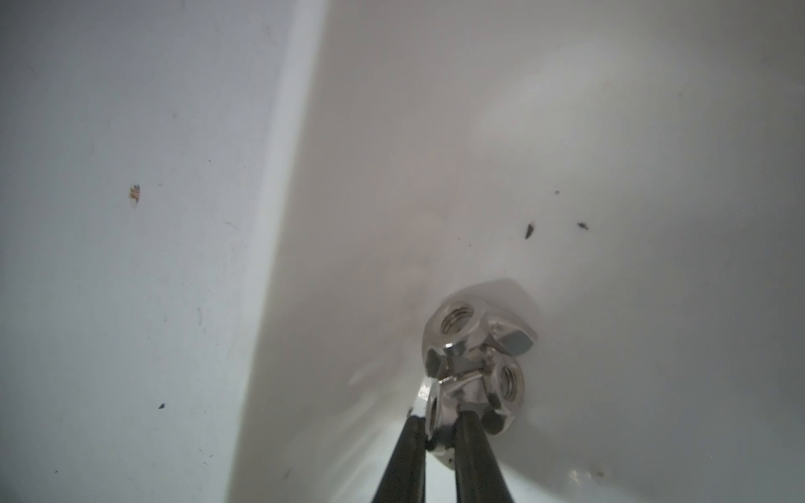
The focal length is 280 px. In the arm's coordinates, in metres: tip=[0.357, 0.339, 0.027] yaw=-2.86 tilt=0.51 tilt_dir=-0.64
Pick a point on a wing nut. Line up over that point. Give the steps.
Wing nut: pixel (472, 387)
Spot straight below the gripper: (435, 400)
Error right in the picture ≈ 0.014 m
Error up in the picture ≈ 0.010 m
Picture right, in the arm's axes = (cos(yaw), sin(yaw)) = (cos(-2.86), sin(-2.86)) = (-0.961, -0.278)
Picture up, in the arm's axes = (-sin(yaw), cos(yaw)) = (0.278, -0.961)
Move = error right · picture right + error up · picture up = 0.014 · (-0.961, -0.278) + 0.010 · (0.278, -0.961) = (-0.011, -0.014) m
Goal = tip + move = (0.357, 0.339) + (-0.011, -0.014) = (0.346, 0.325) m
Length of the move = √((-0.011)² + (-0.014)²) = 0.018 m
Already lined up (within 0.02 m)? 0.018 < 0.02, so yes
